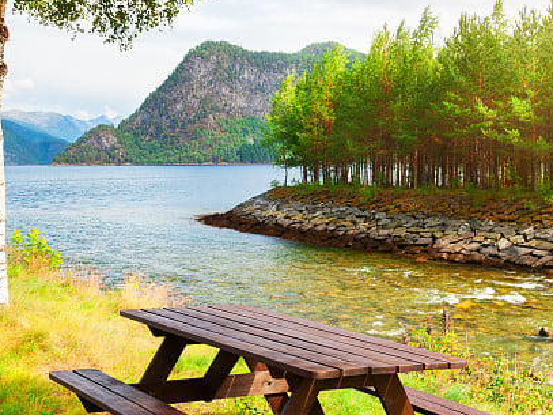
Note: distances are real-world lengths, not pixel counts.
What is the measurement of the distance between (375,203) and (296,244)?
6.98m

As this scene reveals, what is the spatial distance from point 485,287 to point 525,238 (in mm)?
8421

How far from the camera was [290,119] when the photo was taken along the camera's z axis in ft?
190

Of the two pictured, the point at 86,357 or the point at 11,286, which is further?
the point at 11,286

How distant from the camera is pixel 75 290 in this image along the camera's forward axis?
13753mm

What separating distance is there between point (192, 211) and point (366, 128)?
71.3 ft

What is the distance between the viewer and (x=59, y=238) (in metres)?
38.0

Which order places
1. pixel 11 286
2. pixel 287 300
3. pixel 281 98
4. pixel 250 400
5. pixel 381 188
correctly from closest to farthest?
pixel 250 400, pixel 11 286, pixel 287 300, pixel 381 188, pixel 281 98

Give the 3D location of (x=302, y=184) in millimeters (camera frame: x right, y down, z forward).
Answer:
(2303, -2052, 55550)

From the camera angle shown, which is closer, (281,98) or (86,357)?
(86,357)

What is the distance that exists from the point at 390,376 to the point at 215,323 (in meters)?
1.64

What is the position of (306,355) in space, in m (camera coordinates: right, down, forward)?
(0.19, 0.96, 4.07)

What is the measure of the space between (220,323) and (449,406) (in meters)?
1.95

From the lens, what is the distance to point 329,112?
52819 millimetres

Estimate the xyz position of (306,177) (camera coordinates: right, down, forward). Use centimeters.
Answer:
(294, -292, 6120)

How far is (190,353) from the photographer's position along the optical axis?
934 centimetres

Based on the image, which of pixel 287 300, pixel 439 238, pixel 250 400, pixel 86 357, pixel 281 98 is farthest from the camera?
pixel 281 98

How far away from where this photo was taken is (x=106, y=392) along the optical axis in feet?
16.4

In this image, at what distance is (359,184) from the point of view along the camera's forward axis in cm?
5027

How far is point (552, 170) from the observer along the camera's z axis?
35873mm

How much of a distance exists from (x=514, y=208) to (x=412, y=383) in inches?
1051

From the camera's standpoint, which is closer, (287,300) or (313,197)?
(287,300)

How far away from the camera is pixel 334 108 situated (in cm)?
5307
